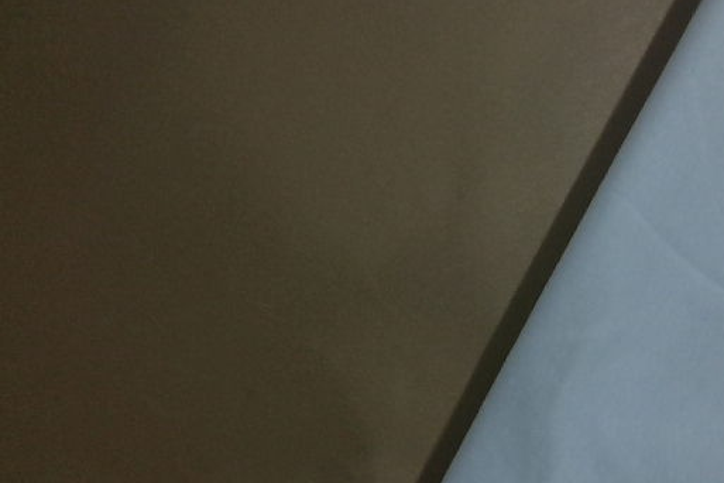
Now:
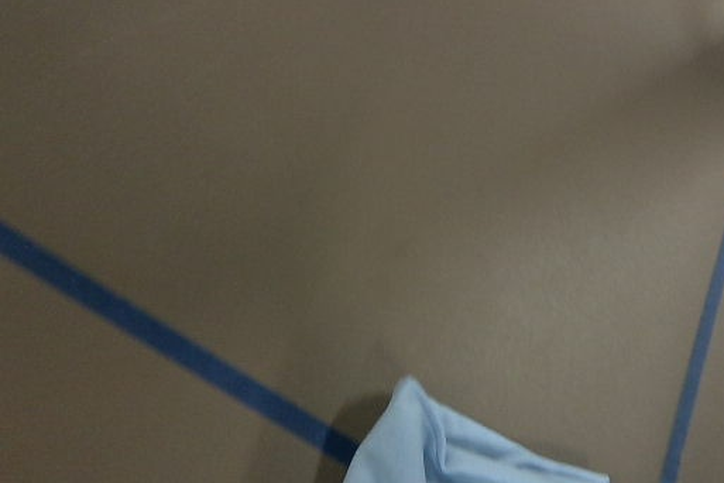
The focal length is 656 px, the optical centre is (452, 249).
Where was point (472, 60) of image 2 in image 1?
out of view
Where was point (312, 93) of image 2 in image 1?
out of view
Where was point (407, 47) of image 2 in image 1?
out of view
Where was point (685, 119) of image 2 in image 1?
out of view
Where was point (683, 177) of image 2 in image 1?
out of view
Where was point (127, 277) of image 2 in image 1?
out of view
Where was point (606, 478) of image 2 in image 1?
out of view
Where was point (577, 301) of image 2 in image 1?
out of view
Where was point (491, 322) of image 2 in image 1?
out of view
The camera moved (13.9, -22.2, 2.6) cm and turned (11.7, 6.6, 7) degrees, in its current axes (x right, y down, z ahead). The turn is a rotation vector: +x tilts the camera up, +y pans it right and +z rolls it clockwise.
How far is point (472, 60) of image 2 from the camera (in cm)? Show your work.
Match in image 1: out of view, so can't triangulate
Depth ≈ 36.5 cm
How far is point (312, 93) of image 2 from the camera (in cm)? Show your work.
Match in image 1: out of view, so can't triangulate
Depth ≈ 31.7 cm
